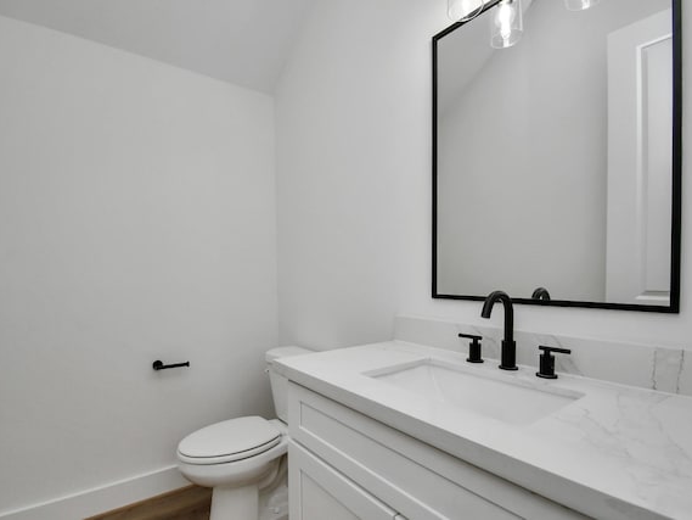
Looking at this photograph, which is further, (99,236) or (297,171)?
(297,171)

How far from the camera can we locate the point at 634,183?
0.86 metres

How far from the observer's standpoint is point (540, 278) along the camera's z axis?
1.02m

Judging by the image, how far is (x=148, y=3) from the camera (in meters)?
1.66

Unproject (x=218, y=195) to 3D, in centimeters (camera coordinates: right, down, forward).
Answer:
(-72, -36, 202)

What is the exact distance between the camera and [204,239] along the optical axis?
197cm

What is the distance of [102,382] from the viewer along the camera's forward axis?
167 centimetres

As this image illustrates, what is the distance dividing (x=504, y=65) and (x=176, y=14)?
155cm

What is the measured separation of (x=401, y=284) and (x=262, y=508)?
46.5 inches

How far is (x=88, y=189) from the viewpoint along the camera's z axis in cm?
166

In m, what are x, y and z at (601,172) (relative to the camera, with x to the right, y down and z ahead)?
(0.63, -0.22, 0.91)

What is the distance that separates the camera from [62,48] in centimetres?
160

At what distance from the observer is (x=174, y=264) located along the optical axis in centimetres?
187

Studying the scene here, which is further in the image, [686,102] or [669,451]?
[686,102]

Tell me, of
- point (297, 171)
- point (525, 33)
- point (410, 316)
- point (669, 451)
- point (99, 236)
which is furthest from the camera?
point (297, 171)

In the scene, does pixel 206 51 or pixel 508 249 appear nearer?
pixel 508 249

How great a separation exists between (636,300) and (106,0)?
225cm

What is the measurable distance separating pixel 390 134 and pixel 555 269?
785 mm

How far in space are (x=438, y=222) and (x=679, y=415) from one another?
30.8 inches

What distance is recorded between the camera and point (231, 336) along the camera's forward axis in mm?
2050

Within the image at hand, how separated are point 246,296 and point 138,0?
4.99 ft

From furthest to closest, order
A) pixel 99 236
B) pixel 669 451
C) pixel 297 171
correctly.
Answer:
1. pixel 297 171
2. pixel 99 236
3. pixel 669 451

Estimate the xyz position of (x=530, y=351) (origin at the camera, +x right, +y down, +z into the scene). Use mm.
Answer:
(498, 246, 995)
